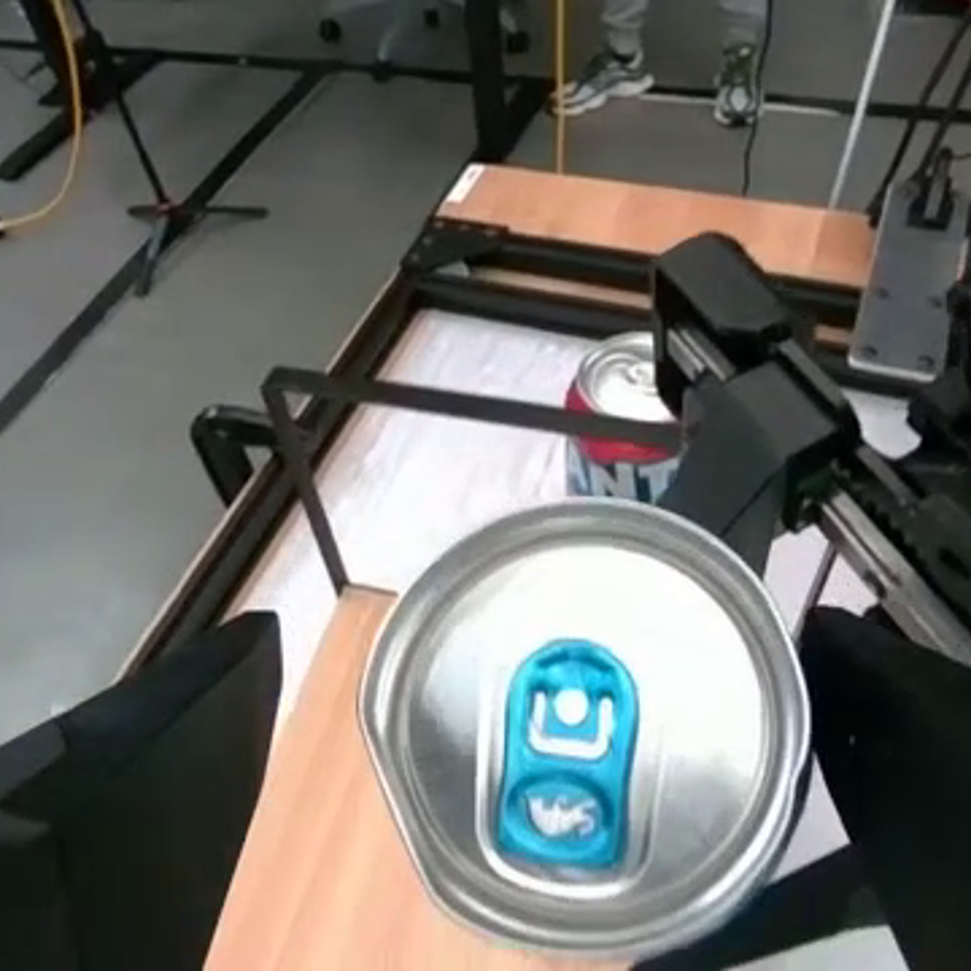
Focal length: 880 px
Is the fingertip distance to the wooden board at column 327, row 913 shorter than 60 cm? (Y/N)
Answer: Y.
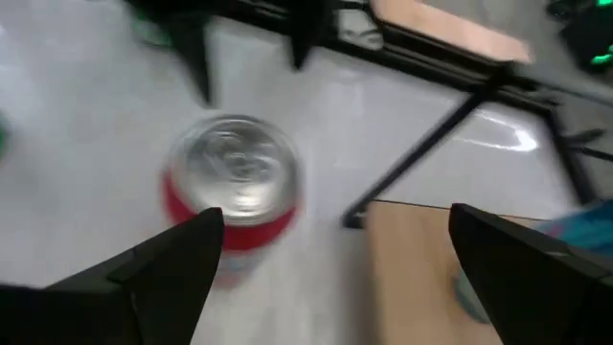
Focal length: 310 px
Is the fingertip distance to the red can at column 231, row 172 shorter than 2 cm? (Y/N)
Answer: N.
